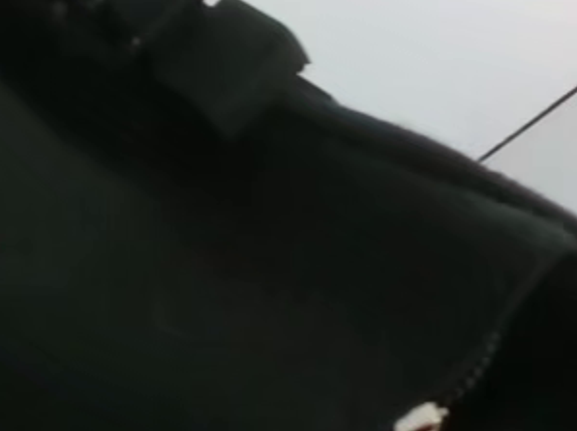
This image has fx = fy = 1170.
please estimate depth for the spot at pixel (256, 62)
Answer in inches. 5.9 inches
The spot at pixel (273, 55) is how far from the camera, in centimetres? 15.0 centimetres
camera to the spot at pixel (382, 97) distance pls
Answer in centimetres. 77.3 centimetres
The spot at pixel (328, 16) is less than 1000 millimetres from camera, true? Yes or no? yes
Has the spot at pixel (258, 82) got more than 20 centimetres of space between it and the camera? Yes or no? no
